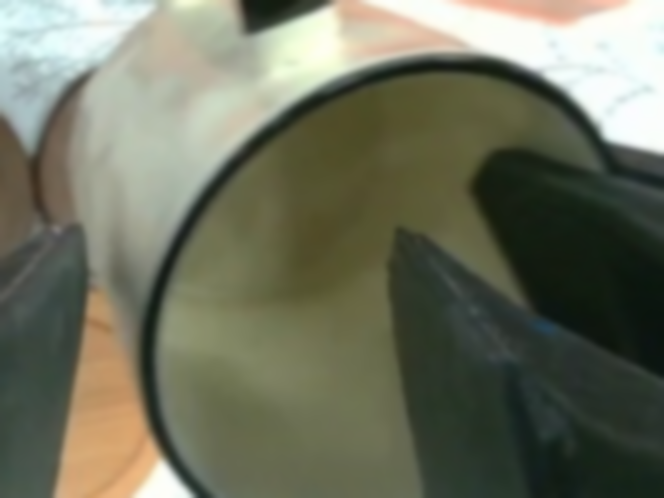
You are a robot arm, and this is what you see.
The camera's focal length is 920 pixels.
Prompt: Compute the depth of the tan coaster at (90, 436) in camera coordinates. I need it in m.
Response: approx. 0.345 meters

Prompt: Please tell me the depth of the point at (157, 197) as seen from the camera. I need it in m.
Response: approx. 0.137 meters

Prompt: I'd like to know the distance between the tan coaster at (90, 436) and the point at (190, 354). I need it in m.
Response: approx. 0.190 meters

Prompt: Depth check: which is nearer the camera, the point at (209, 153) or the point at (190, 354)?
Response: the point at (209, 153)

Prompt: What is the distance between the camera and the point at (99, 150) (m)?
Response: approx. 0.168 meters

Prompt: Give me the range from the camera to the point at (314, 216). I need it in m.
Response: approx. 0.200 meters

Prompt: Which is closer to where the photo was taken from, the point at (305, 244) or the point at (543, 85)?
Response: the point at (543, 85)

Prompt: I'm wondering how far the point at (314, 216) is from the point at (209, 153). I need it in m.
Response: approx. 0.071 meters

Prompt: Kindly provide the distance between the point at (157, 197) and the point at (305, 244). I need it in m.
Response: approx. 0.068 meters

